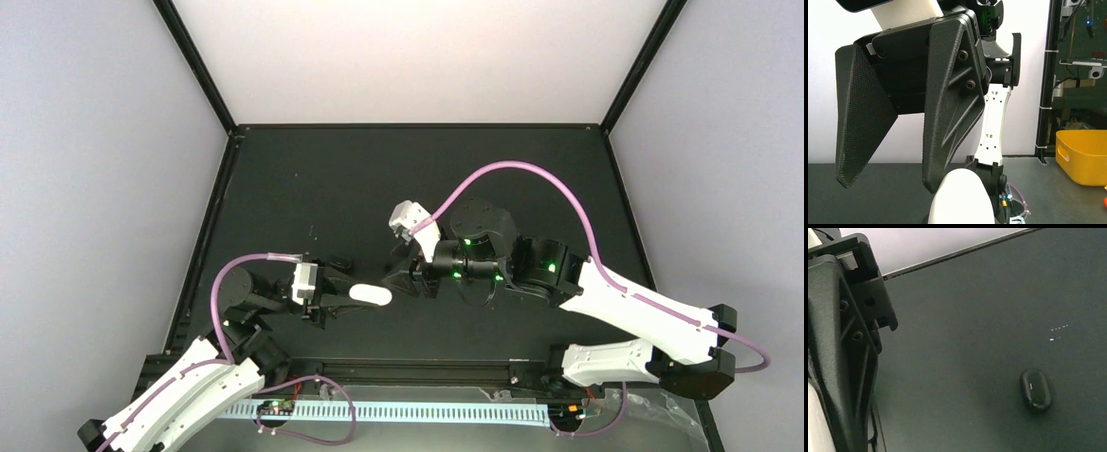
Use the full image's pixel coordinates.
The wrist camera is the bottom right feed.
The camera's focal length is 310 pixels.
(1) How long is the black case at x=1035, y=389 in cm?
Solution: Roughly 6.3 centimeters at its longest.
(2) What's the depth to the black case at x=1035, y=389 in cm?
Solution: Looks like 43.9 centimeters.
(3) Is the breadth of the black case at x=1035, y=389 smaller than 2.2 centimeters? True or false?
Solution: false
